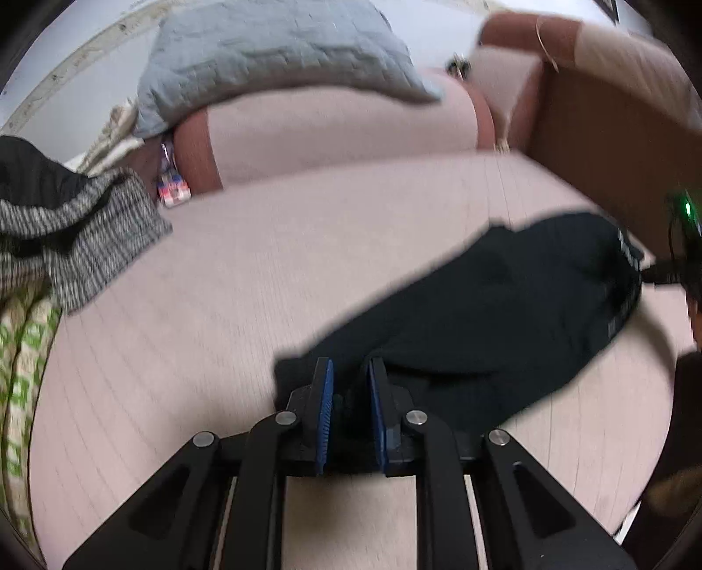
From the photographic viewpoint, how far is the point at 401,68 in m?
0.40

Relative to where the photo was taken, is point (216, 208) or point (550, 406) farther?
point (216, 208)

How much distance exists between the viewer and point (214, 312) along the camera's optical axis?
247 millimetres

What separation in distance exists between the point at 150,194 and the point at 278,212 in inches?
10.72

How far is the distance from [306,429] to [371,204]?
34.6cm

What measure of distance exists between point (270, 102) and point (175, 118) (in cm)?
20.7

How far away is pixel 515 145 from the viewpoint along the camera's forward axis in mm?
608

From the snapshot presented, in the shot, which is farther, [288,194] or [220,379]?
[288,194]

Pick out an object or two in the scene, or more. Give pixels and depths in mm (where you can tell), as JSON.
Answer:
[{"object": "pale pink sofa seat", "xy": [198, 329], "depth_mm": 232}, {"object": "green patterned cloth", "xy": [22, 351]}, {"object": "grey quilted pillow", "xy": [272, 57]}, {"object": "grey tweed garment", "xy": [84, 233]}, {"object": "brown armrest", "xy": [614, 145]}, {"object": "black pants", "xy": [496, 303], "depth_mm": 207}]

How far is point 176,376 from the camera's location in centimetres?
19.6

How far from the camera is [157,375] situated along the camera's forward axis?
7.66 inches

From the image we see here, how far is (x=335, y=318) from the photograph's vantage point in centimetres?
23.8

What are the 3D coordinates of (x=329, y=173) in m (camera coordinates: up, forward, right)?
(0.226, 0.475, -0.036)

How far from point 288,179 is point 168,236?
0.786 ft

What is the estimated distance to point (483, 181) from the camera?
437 millimetres

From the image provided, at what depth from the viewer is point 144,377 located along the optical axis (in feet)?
0.63

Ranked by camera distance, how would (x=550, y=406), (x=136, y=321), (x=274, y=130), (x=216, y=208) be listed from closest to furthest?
1. (x=550, y=406)
2. (x=136, y=321)
3. (x=216, y=208)
4. (x=274, y=130)

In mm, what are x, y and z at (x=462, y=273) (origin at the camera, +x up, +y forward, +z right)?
(19, 249, 112)
